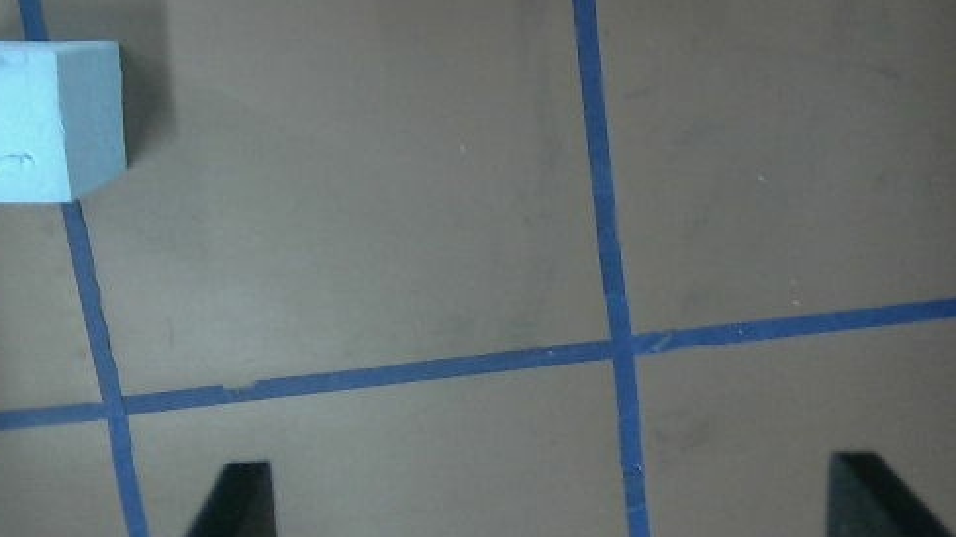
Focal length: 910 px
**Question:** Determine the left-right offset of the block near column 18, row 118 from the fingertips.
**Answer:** left 18.7 cm

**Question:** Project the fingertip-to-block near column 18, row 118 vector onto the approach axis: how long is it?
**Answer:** 19.2 cm

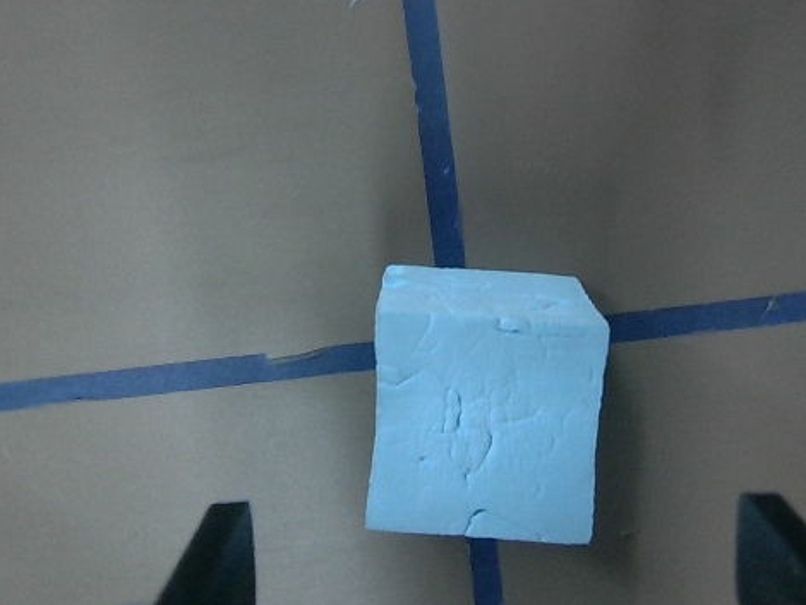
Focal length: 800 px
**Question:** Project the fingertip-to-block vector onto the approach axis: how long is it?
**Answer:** 4.0 cm

